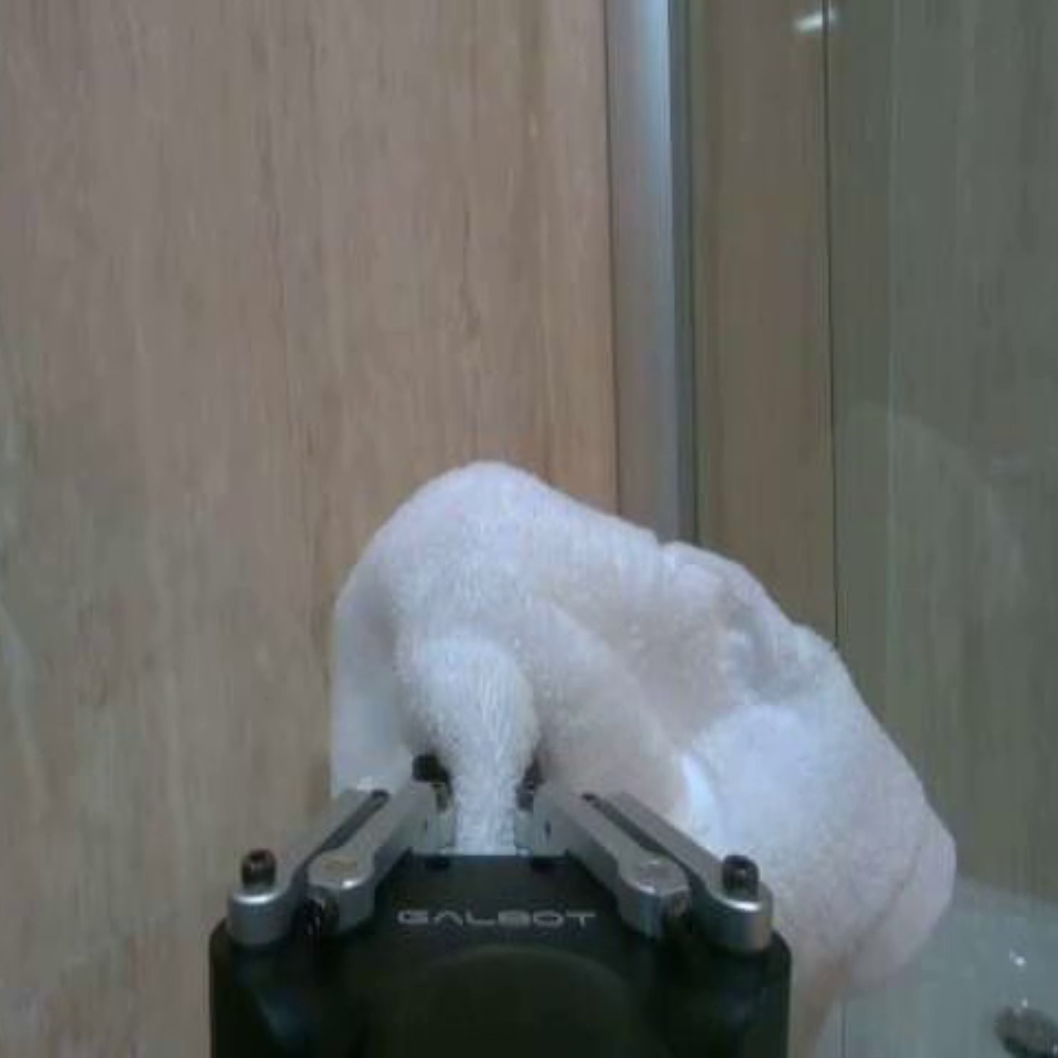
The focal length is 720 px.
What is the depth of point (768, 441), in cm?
43.3
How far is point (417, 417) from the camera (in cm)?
33.2
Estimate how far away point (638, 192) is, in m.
0.449
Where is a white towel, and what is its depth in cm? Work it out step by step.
Pixel: (519, 627)
Edges: (353, 570), (941, 909)
Span in pixels = √((941 - 353)² + (909 - 570)²) = 679 px
Actual span ≈ 19.4 cm
Depth = focal length × actual span / span in pixels = 720 × 19.4 / 679 = 20.6 cm
